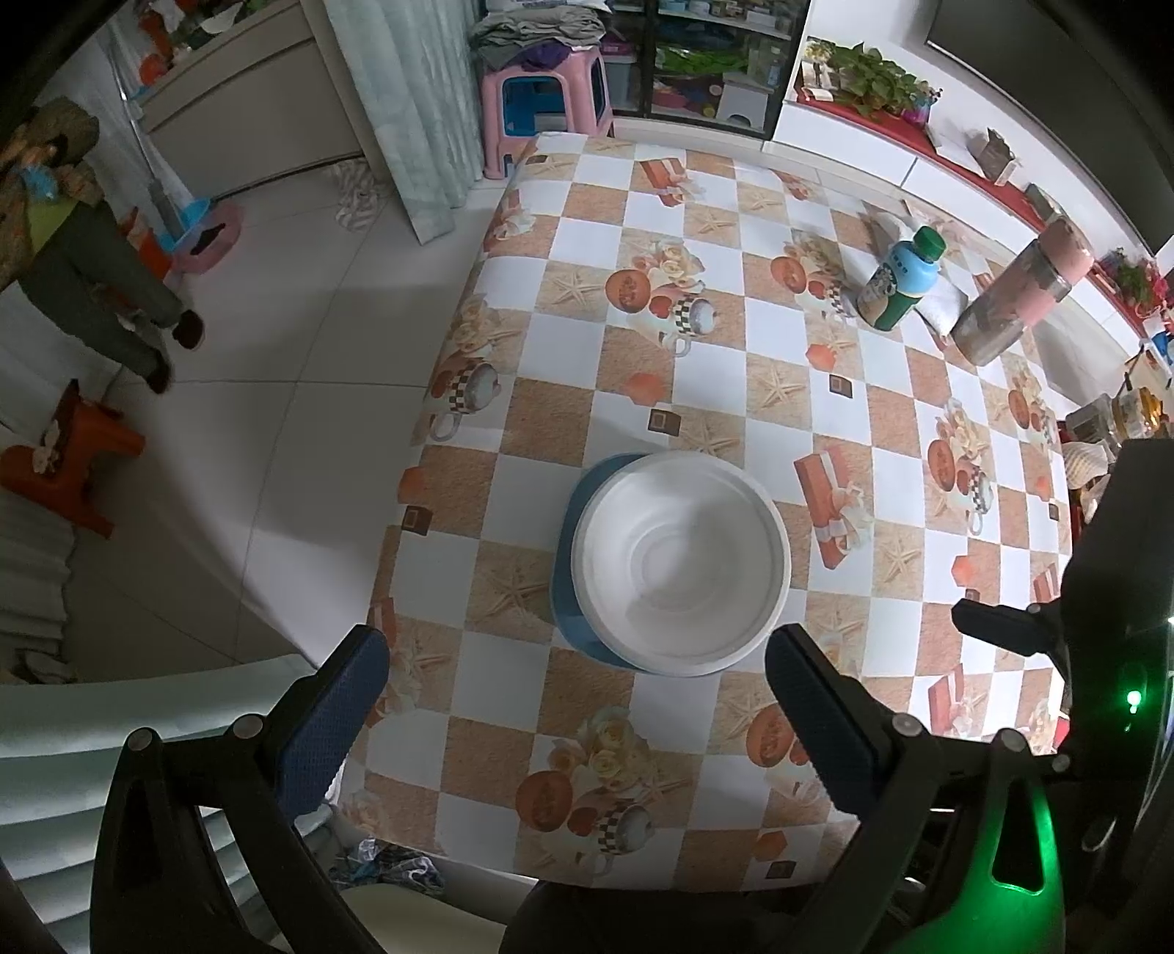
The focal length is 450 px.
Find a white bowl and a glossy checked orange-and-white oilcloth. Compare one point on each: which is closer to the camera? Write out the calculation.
White bowl: at (683, 562), depth ≈ 29.4 cm
Glossy checked orange-and-white oilcloth: at (661, 382), depth ≈ 35.2 cm
Depths: 29.4 < 35.2
Answer: white bowl
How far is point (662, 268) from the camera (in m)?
0.38
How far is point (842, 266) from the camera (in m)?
0.39
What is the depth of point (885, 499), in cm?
32.3
